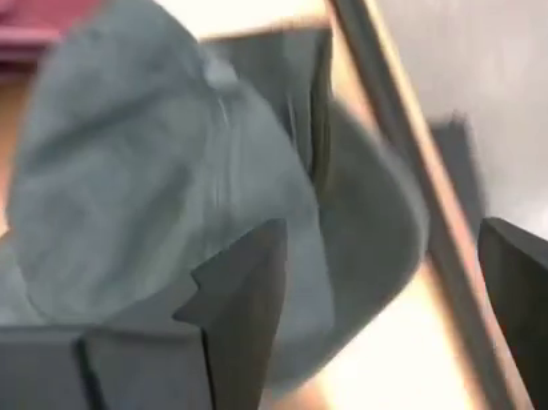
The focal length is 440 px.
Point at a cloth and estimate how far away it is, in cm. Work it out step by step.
Position in the image: (159, 165)
Edge pixels: (16, 154), (408, 277)
Size in pixels = √((408 - 16)² + (277 - 154)²) = 411 px
Real size ≈ 22.6 cm
Depth = focal length × real size / size in pixels = 440 × 22.6 / 411 = 24.2 cm
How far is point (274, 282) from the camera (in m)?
0.10
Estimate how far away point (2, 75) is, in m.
0.26
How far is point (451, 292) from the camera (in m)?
0.35
